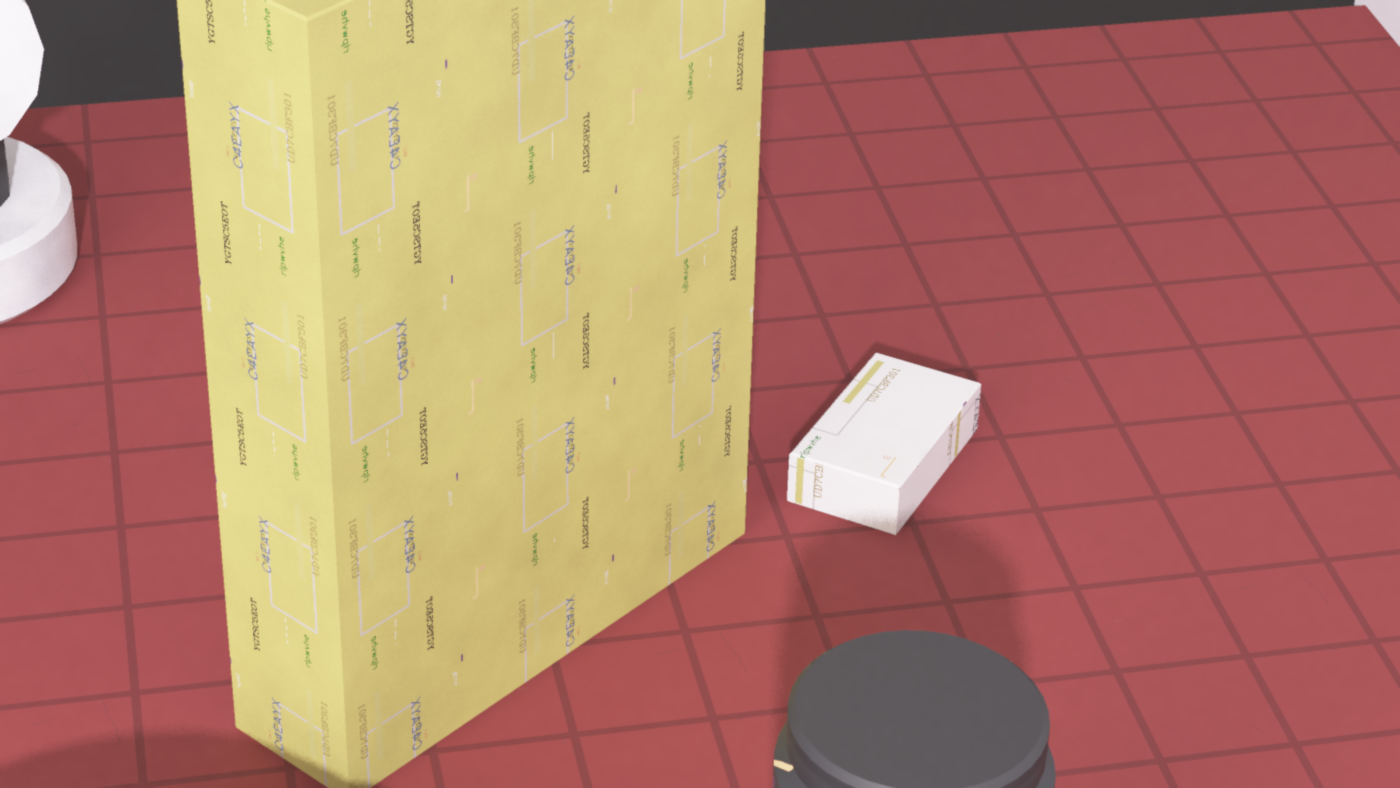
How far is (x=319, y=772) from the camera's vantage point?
39.62 inches

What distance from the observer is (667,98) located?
0.984 meters

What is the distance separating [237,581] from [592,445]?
12.6cm

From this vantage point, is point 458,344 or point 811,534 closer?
point 458,344

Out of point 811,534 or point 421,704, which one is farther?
point 811,534

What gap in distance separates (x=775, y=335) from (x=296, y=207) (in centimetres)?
38.4

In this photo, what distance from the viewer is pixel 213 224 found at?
35.98 inches

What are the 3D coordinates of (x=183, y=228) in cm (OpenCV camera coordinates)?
(-21.6, -6.9, 129.3)

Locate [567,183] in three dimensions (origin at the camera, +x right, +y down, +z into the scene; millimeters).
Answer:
(-41, -65, 961)

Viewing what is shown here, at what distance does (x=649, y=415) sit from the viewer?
1.047 metres

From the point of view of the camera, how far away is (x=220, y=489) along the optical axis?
97.4 cm

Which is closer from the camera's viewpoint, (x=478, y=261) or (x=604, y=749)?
(x=478, y=261)

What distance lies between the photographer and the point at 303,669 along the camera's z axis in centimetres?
98.6

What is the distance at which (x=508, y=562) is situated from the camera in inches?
40.05

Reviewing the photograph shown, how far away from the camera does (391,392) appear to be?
934mm

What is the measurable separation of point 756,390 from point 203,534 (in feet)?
0.737

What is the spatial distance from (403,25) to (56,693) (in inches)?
11.74
